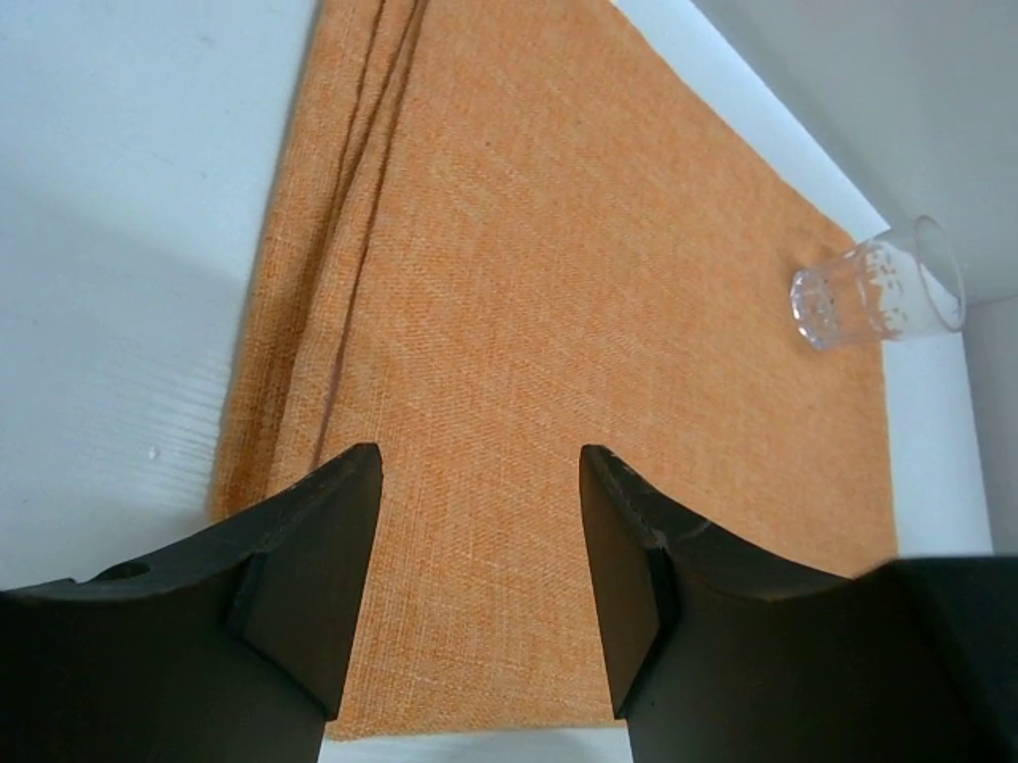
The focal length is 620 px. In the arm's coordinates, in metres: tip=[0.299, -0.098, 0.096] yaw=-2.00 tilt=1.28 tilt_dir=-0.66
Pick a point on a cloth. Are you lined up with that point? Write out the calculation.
Cloth: pixel (528, 258)
Going straight down, the gripper lands at: (334, 501)
Offset right in the picture ≈ 0.082 m
Offset up in the picture ≈ 0.120 m
Picture right, in the arm's axes = (cos(yaw), sin(yaw)) = (cos(-2.00), sin(-2.00)) = (-0.416, -0.909)
Picture up, in the arm's axes = (-sin(yaw), cos(yaw)) = (0.909, -0.416)
Move = offset right · picture right + offset up · picture up = 0.082 · (-0.416, -0.909) + 0.120 · (0.909, -0.416) = (0.075, -0.124) m
Goal = tip + move = (0.299, -0.098) + (0.075, -0.124) = (0.374, -0.222) m
Length of the move = √(0.075² + (-0.124)²) = 0.145 m
Lined up (within 0.02 m)? 0.145 ≥ 0.02, so no
